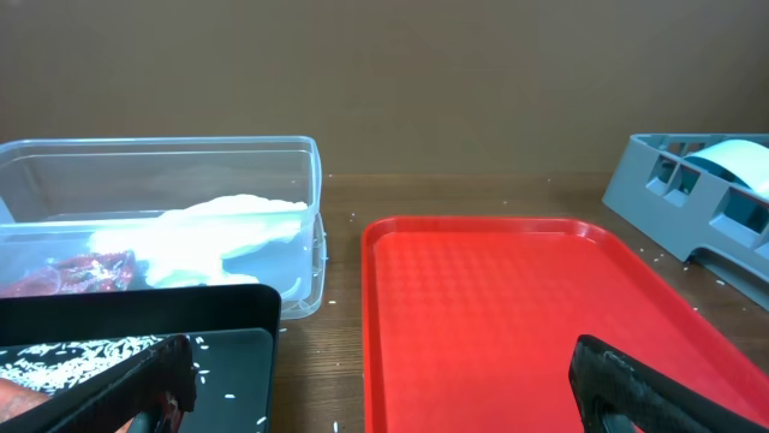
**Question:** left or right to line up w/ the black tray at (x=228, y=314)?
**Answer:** left

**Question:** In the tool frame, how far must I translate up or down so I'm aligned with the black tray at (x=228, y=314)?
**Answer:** down 13.7 cm

